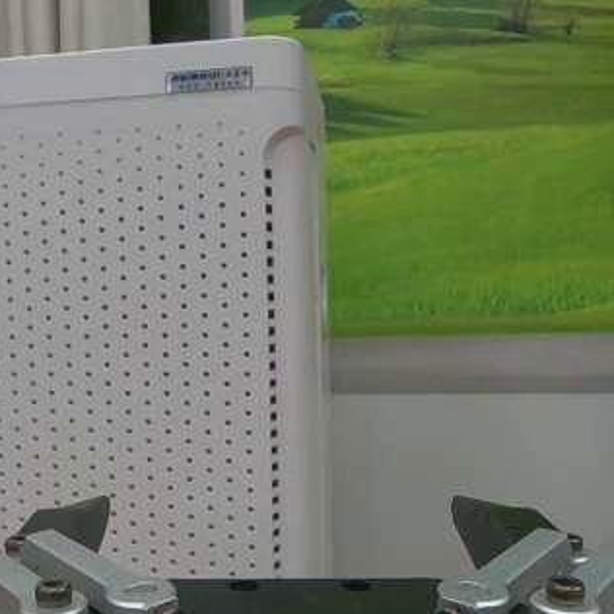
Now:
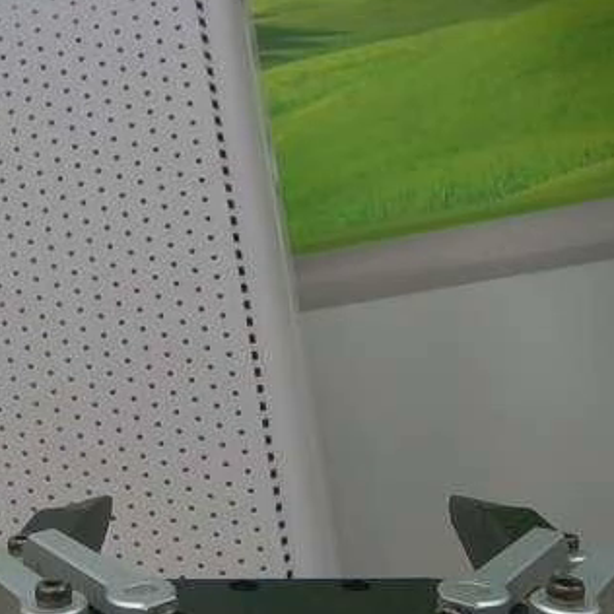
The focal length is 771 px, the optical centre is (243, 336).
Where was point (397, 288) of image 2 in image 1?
[433, 386]
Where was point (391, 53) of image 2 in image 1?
[465, 146]
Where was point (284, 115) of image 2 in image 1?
[345, 193]
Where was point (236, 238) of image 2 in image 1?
[274, 434]
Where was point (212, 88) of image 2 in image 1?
[271, 279]
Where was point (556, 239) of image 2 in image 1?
[602, 365]
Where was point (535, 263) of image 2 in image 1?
[576, 384]
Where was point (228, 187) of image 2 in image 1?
[273, 382]
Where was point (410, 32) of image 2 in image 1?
[488, 126]
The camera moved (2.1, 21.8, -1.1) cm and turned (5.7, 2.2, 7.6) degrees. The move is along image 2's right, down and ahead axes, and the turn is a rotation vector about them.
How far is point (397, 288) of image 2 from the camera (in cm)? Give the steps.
Match in image 1: (433, 386)
Lens distortion: small
Without the rotation = (433, 386) rotated by (-5.7, -2.2, -7.6) degrees = (414, 439)
Disparity in y = 439 - 288 = 151 px
Pixels from centre = 439 - 336 = 103 px
Depth = (focal length · move down - pixels from centre · move ahead) / disparity = (771 · 21.8 - 103 · (-1.1)) / 151 = (16807.8 - (-113.3)) / 151 = 16921.1 / 151 = 112.1 cm
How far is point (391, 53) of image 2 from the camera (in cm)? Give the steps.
Match in image 1: (465, 146)
Lens distortion: small
Without the rotation = (465, 146) rotated by (-5.7, -2.2, -7.6) degrees = (408, 202)
Disparity in y = 202 - 53 = 149 px
Pixels from centre = 202 - 336 = -134 px
Depth = (focal length · move down - pixels from centre · move ahead) / disparity = (771 · 21.8 - (-134) · (-1.1)) / 149 = (16807.8 - 147.4) / 149 = 16660.4 / 149 = 111.8 cm
